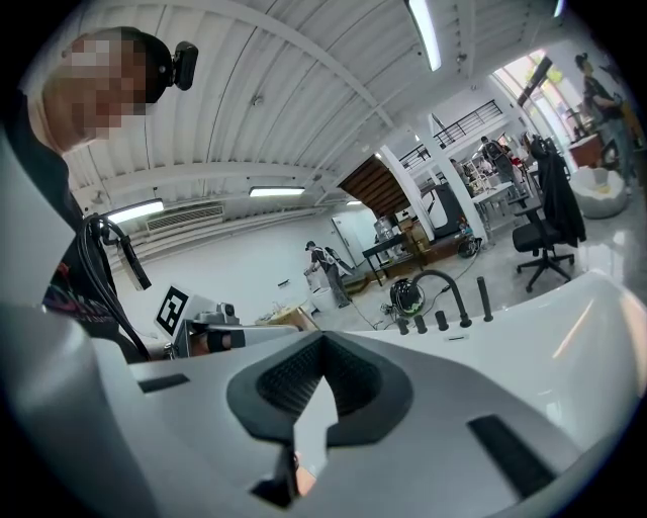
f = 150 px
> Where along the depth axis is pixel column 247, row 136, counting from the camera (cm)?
The camera is 140 centimeters from pixel column 247, row 136.
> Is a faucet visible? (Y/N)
Y.
